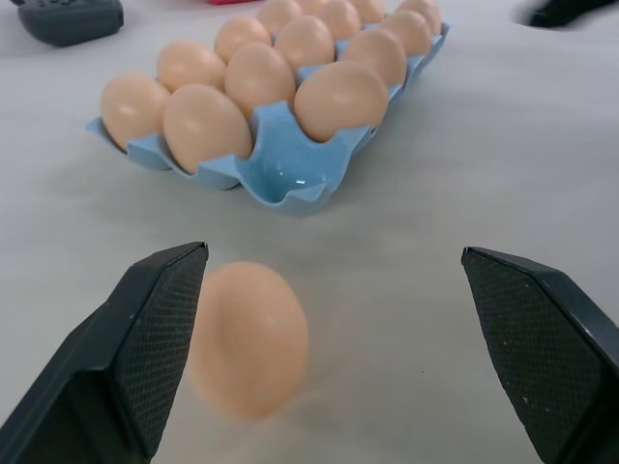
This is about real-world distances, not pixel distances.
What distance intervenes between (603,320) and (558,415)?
19 mm

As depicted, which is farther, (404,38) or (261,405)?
(404,38)

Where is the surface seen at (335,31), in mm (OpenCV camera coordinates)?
(16, -126, 236)

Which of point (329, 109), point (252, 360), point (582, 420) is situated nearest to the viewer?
point (582, 420)

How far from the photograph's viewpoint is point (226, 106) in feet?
0.558

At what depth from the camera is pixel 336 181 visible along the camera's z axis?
0.165m

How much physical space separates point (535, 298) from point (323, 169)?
11.6cm

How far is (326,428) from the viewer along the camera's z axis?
0.365ft

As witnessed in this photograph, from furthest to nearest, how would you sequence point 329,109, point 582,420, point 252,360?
1. point 329,109
2. point 252,360
3. point 582,420

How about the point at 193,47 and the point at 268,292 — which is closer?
the point at 268,292

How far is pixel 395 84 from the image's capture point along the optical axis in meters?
0.205

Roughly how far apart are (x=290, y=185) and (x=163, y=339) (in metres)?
0.116

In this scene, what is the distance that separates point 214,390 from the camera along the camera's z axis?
0.104 metres

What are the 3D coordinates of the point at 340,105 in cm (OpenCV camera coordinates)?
(1.5, -5.9, 17.7)

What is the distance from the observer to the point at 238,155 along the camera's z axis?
0.172m

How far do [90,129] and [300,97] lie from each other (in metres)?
0.108

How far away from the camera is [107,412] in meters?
0.058

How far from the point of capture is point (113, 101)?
0.600 ft

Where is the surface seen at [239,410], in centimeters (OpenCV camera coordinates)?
(-1.9, 4.8, 10.3)

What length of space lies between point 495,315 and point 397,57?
0.160m

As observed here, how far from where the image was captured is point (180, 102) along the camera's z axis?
0.168 m

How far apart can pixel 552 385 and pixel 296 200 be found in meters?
0.109

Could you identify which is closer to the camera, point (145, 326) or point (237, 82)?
point (145, 326)
